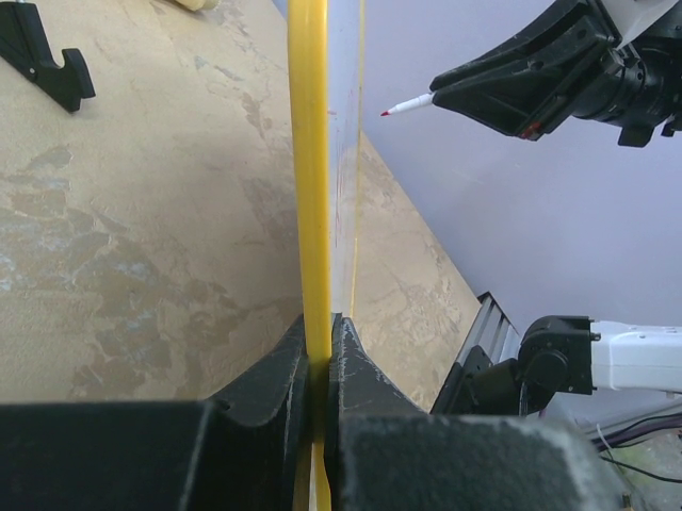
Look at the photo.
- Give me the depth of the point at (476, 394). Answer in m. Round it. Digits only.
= 0.46
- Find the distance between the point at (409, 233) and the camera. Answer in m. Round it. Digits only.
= 0.65
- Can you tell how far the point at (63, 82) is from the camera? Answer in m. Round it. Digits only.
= 0.28
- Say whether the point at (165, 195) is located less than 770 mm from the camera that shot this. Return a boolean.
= True
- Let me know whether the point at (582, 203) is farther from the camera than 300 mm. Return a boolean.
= True
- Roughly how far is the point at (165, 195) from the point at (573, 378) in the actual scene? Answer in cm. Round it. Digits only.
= 41
